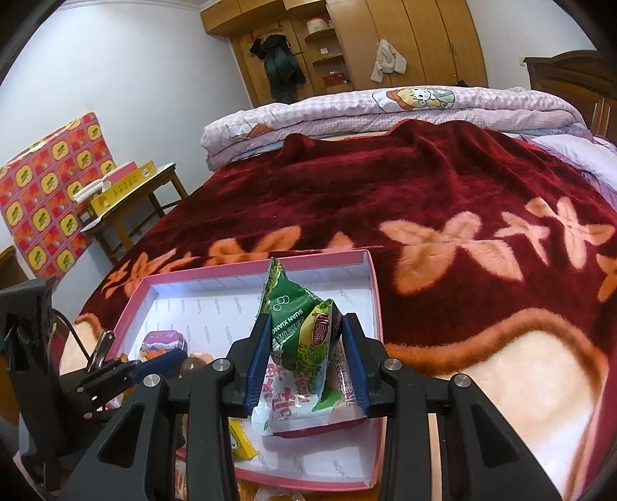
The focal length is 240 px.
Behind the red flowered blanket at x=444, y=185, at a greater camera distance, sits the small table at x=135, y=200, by 25.8 inches.
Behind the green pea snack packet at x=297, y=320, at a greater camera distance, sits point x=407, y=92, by 22.9 inches.
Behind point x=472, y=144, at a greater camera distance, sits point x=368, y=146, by 7.7 inches.
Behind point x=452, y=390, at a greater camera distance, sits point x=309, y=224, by 9.9 inches.
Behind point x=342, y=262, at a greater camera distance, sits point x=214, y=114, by 74.1 inches.
